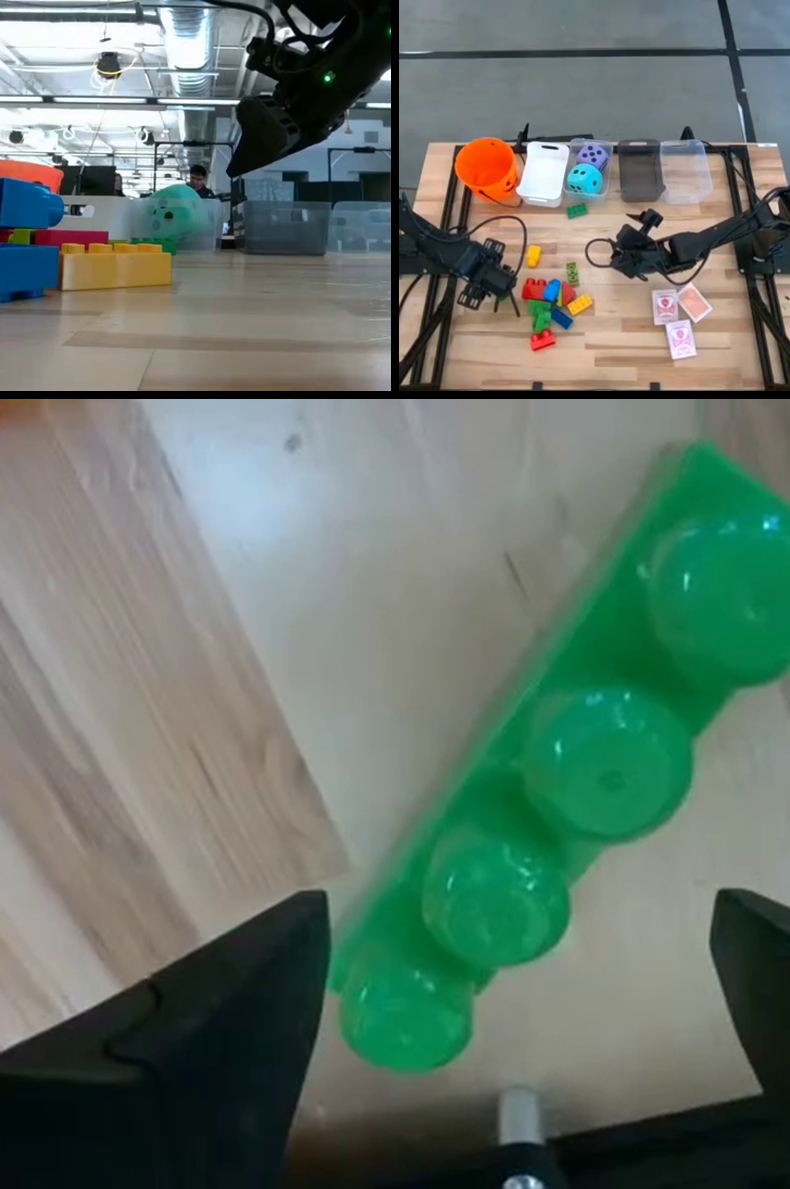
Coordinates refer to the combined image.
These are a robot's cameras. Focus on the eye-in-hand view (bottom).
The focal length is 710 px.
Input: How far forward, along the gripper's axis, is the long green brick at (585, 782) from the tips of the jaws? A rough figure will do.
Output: 0.01 metres
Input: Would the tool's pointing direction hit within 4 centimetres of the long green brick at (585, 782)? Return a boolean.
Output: True
